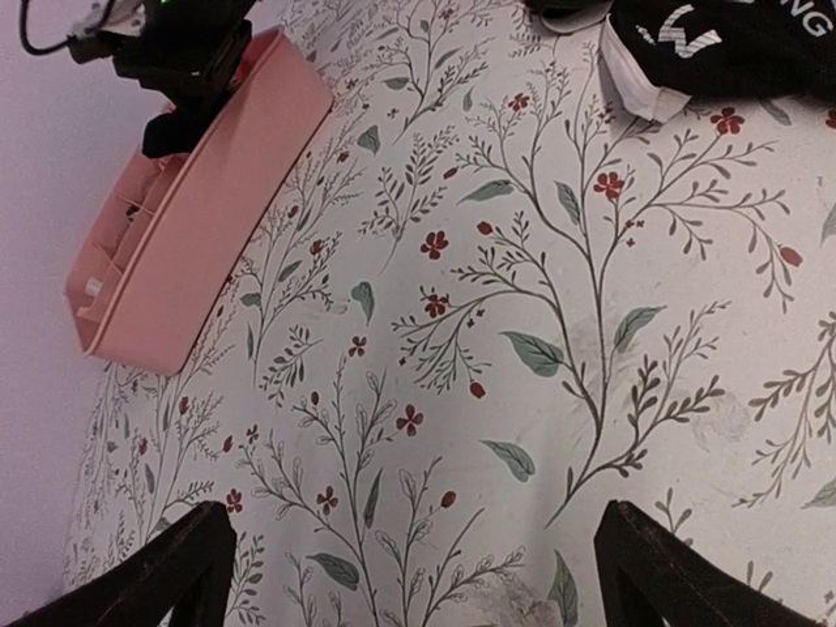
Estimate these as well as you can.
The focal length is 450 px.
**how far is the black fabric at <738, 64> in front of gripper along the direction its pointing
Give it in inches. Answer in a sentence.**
The remaining forward travel before the fingers are even with the black fabric at <738, 64> is 5.0 inches.

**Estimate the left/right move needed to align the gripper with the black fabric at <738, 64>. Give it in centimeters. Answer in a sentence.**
For the fingers to line up with the black fabric at <738, 64>, the hand should shift 15.6 centimeters to the right.

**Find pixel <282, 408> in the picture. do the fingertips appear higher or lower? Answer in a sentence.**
In the picture, the fingertips appear lower than pixel <282, 408>.

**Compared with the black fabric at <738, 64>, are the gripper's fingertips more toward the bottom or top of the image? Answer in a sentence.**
The gripper's fingertips are closer to the bottom edge than the black fabric at <738, 64>.

